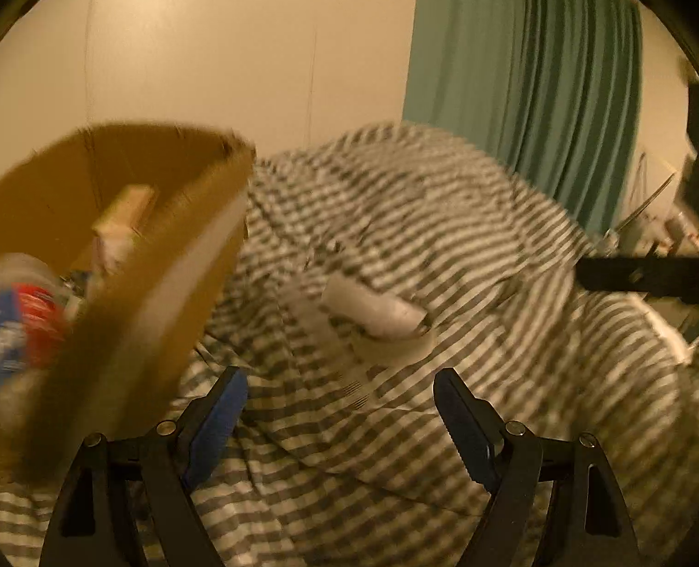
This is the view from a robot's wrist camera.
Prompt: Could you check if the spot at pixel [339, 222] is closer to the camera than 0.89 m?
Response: Yes

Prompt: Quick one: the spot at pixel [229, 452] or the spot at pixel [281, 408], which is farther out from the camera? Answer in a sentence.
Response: I think the spot at pixel [281, 408].

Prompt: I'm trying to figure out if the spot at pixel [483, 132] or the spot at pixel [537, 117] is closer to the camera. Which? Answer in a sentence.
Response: That's the spot at pixel [483, 132].

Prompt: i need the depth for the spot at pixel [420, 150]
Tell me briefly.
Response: Roughly 0.409 m.

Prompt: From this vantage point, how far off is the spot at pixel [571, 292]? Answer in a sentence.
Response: That's 0.271 m.

